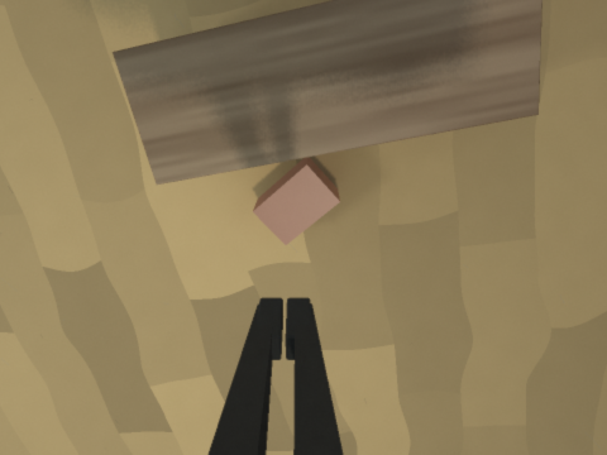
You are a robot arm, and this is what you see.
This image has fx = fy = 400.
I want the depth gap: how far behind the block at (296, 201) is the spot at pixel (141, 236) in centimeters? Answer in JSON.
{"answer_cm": 3.7}
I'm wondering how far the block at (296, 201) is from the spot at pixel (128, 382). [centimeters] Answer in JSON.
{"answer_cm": 21.0}
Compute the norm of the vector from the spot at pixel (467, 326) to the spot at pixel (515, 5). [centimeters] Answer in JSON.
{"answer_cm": 20.8}
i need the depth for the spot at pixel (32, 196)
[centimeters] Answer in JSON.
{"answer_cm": 25.4}
